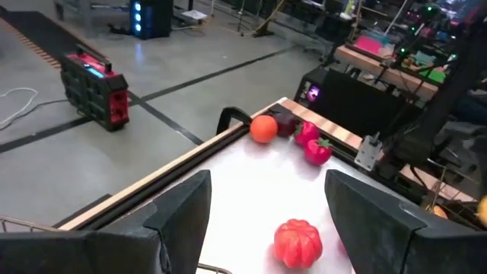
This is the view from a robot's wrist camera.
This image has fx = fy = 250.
Tell me the gap between the fingertips and the ribbed red tomato @ (298, 247). Answer in inches. Round it. -> That's about 13 in.
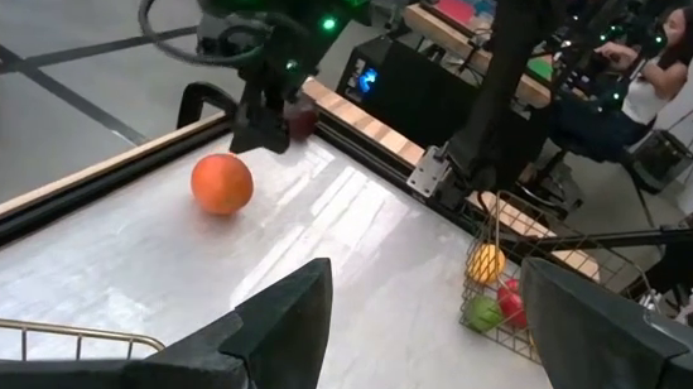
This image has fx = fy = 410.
Tell me the gap between the fingertips and the orange @ (221, 173). Answer in inches. Round it. -> That's about 17 in.
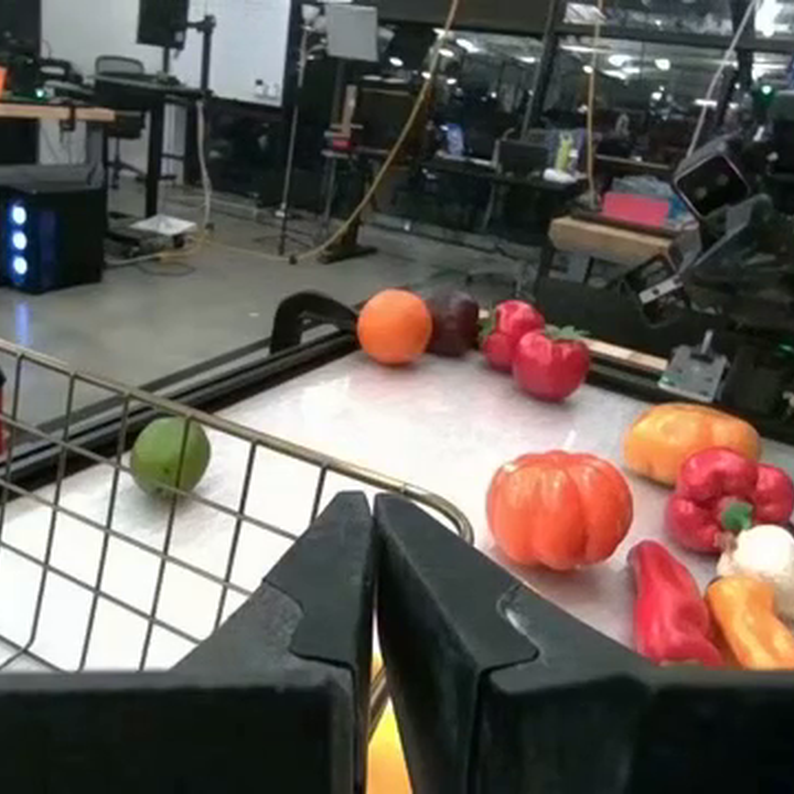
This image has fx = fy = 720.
Tell me the gap between the fingertips and the red bell pepper @ (673, 629). Answer in inches. Round it. -> That's about 11 in.
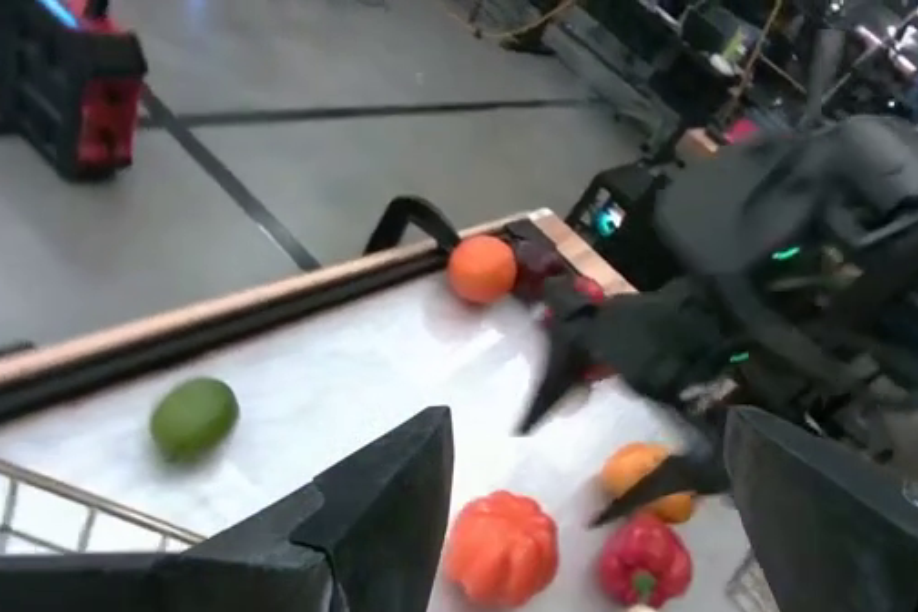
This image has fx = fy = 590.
Tell me the gap between the fingertips and the red bell pepper @ (645, 561). Answer in inches. Round it. -> That's about 16 in.
